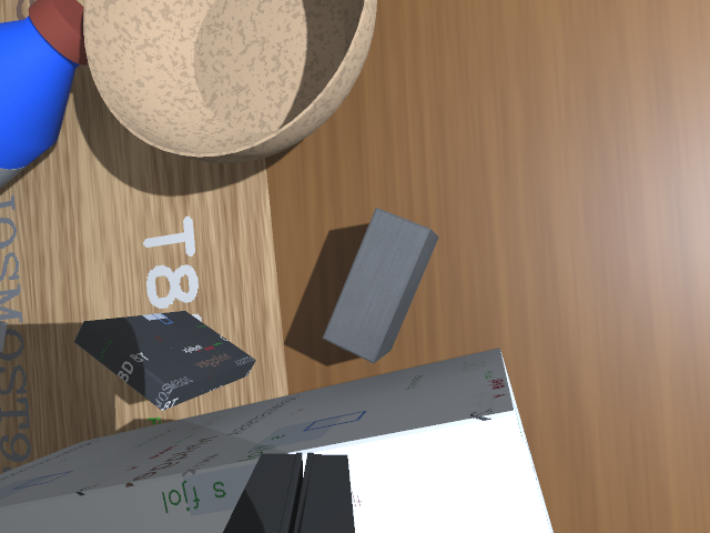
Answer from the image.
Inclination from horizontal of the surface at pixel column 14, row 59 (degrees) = 42 degrees
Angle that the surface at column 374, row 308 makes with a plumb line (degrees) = 90 degrees
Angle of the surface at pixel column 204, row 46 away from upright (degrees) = 90 degrees
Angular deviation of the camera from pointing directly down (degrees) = 16 degrees
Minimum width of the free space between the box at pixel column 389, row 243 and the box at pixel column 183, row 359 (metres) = 0.047 meters
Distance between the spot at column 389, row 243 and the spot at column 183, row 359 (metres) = 0.094 meters
